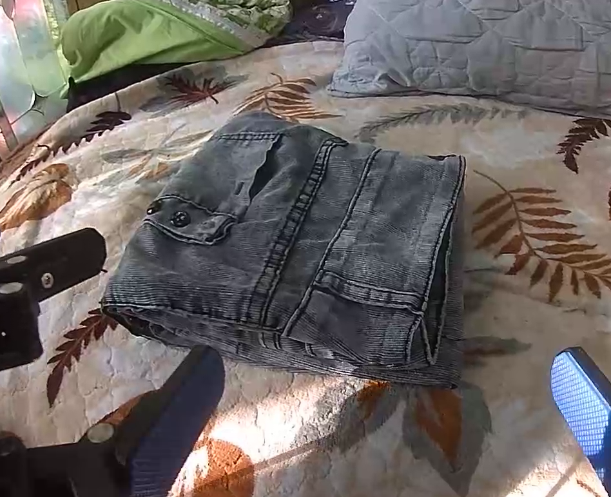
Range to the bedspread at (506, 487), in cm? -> 16.0 cm.
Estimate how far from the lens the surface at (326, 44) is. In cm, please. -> 60.5 cm.
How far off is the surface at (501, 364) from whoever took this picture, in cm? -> 21.4 cm.
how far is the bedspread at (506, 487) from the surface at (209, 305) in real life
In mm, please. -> 186 mm.
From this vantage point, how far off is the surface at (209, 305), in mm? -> 209 mm.
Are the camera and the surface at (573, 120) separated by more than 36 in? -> Nope.
